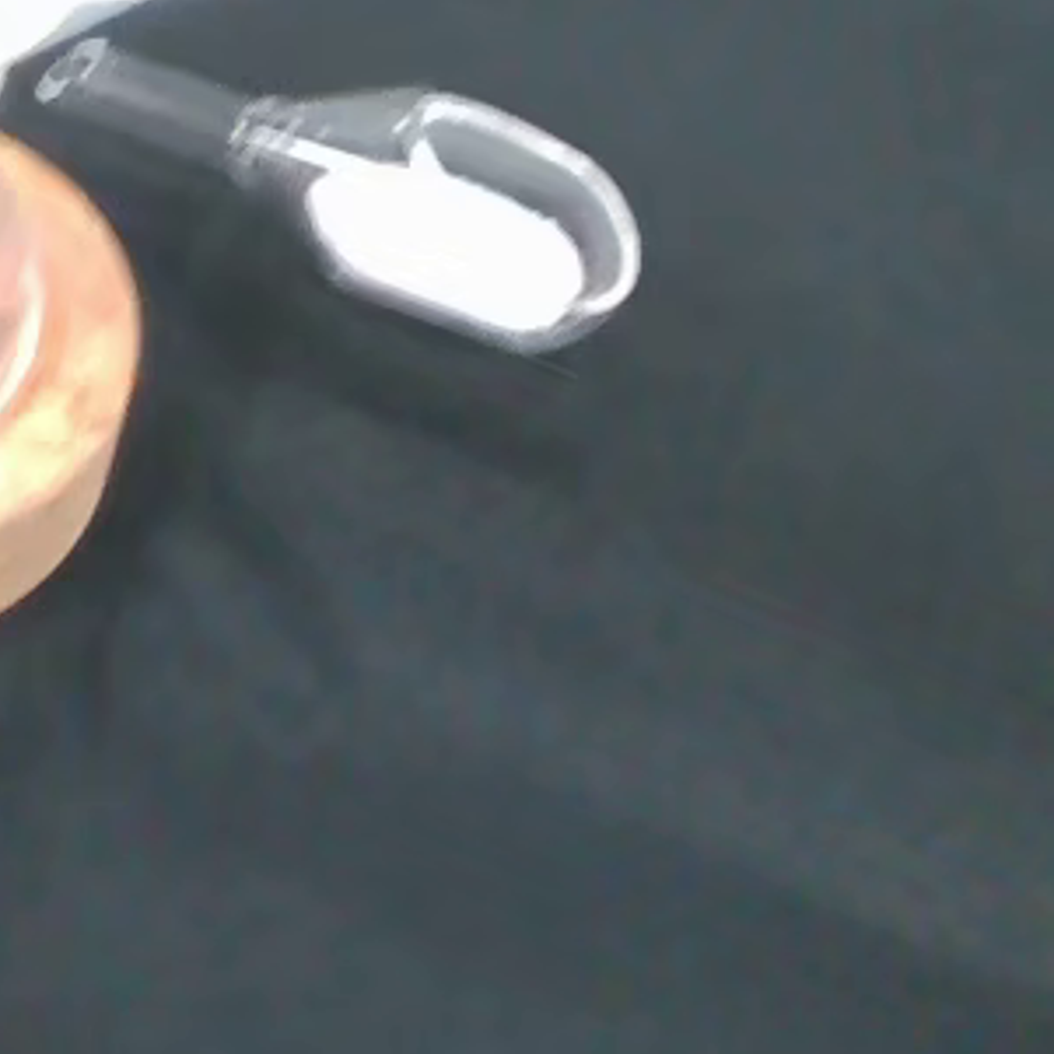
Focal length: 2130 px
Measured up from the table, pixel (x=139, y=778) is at 0.0 cm.
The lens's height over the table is 28.7 cm.
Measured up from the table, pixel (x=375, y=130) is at 2.3 cm.
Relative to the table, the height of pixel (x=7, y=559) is 1.7 cm.
